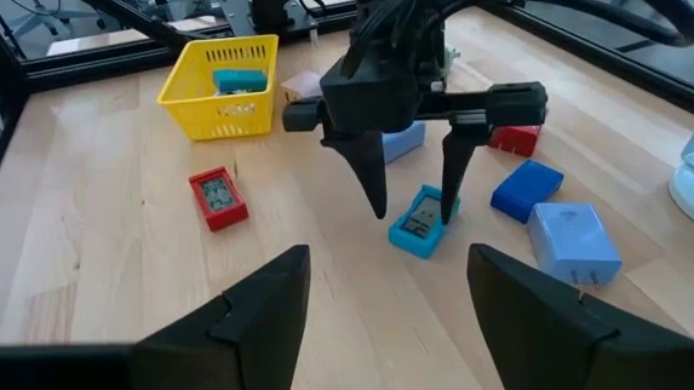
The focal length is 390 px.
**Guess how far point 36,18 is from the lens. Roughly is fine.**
108 in

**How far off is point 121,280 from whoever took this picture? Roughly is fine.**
12 in

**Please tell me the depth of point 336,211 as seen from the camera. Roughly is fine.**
14 in

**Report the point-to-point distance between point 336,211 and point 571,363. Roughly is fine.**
11 in

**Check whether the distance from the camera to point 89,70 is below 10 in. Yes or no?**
no

